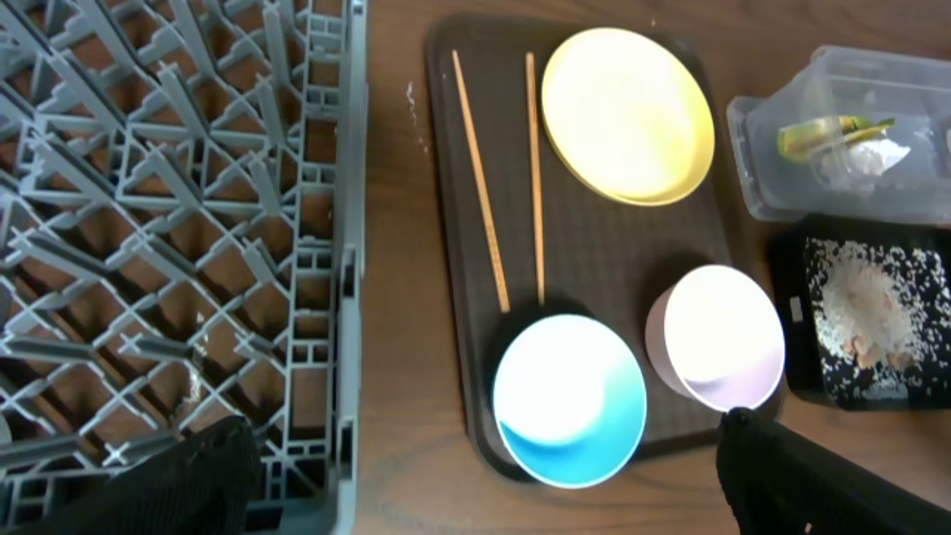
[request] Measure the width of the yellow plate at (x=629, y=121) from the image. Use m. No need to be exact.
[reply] roughly 0.18 m
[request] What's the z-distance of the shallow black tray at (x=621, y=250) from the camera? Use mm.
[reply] roughly 438 mm
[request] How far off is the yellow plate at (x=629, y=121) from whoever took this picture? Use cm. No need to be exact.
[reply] roughly 47 cm
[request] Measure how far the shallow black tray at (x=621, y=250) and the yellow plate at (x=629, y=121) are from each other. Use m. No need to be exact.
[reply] roughly 0.13 m
